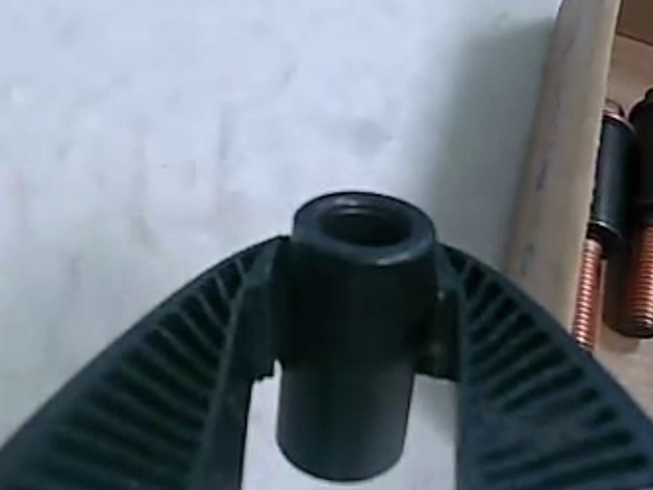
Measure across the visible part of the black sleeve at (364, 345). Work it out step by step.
Physical size ≈ 4.3 cm
Endpoints: (364, 193), (364, 479)
Size in pixels = 479 − 193 = 286 px
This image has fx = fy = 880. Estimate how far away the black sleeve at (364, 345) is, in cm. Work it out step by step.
Depth = focal length × physical size / size in pixels = 880 × 4.3 / 286 = 13.2 cm
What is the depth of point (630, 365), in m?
0.215
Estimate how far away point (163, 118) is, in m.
0.234
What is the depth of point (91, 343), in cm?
19.2
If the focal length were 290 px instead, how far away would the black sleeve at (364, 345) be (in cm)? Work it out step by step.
Depth = focal length × physical size / size in pixels = 290 × 4.3 / 286 = 4.4 cm
